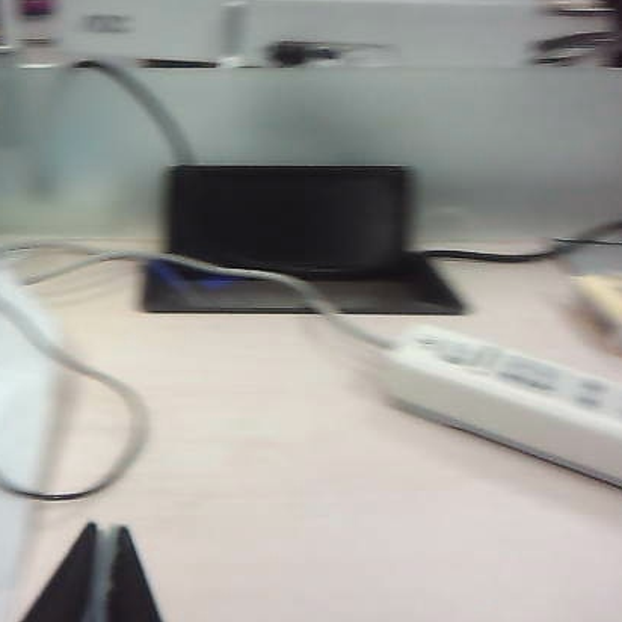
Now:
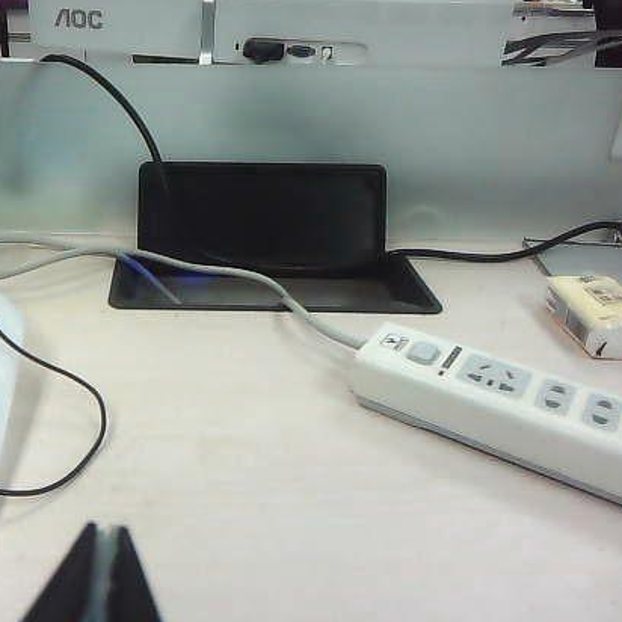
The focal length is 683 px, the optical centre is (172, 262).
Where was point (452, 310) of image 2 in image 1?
[479, 310]
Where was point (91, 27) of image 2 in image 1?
[117, 33]
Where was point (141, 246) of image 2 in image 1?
[170, 250]
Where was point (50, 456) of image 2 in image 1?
[86, 460]
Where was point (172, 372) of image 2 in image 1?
[203, 376]
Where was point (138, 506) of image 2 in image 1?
[174, 508]
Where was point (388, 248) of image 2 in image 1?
[413, 249]
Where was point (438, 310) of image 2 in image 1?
[465, 310]
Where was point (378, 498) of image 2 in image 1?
[415, 503]
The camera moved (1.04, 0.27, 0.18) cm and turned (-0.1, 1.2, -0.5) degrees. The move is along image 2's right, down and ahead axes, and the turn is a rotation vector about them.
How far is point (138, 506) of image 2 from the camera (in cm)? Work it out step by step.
Same point in image 1: (174, 508)
Lens distortion: small
Corrected for the turn = (174, 508) rotated by (0.1, -1.2, 0.5) degrees = (158, 507)
Shift in x = 158 − 138 = 20 px
Pixels from centre = 158 − 172 = -14 px
Depth = (focal length × move right − pixels from centre × move ahead) / shift = (683 × 1.04 − (-14) × 0.18) / 20 = (710.32 − (-2.52)) / 20 = 712.84 / 20 = 35.6 cm
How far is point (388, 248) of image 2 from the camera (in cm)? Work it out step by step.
Same point in image 1: (413, 249)
Lens distortion: small
Corrected for the turn = (413, 249) rotated by (0.1, -1.2, 0.5) degrees = (397, 250)
Shift in x = 397 − 388 = 9 px, too small to triangulate
Depth ≈ 65.5 cm
